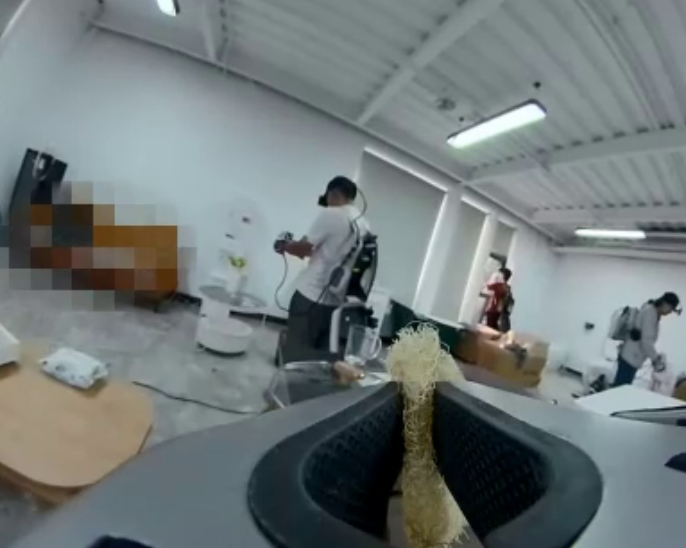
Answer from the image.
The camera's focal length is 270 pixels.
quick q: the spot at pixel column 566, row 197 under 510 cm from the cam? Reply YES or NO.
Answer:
YES
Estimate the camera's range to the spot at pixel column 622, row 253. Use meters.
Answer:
Close to 3.194 m.
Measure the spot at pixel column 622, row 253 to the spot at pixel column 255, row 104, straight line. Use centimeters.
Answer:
Somewhere around 621.3 cm.
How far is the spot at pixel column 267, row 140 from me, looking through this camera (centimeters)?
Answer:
Looks like 305.4 cm.
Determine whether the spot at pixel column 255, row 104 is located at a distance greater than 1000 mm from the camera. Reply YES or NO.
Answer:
YES
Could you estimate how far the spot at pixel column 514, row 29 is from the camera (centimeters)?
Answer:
It's 118.0 cm away.
